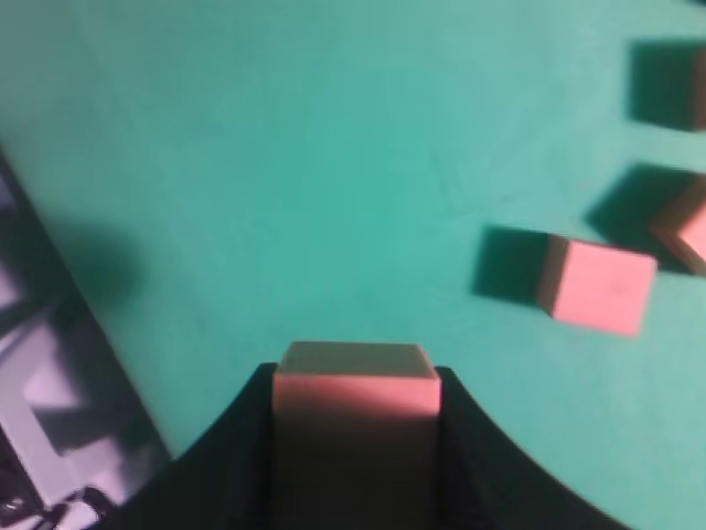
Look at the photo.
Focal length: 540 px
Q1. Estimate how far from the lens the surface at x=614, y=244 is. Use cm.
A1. approximately 22.5cm

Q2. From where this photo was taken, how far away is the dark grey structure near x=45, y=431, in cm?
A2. approximately 26.3cm

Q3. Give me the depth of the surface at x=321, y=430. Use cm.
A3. approximately 9.5cm

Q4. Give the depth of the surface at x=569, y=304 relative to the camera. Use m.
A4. approximately 0.201m

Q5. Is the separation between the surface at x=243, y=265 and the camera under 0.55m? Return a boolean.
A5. true

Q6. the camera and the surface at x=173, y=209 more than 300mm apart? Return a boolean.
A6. false

